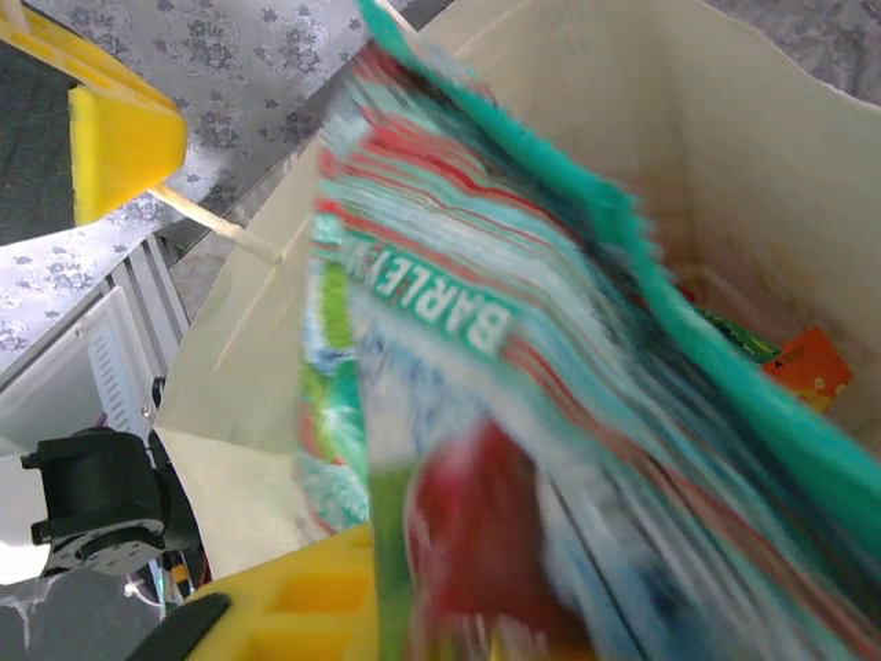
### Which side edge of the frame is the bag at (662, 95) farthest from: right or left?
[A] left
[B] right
A

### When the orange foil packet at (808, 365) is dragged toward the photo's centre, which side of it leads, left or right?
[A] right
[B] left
B

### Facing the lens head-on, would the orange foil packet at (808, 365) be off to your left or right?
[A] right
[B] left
B

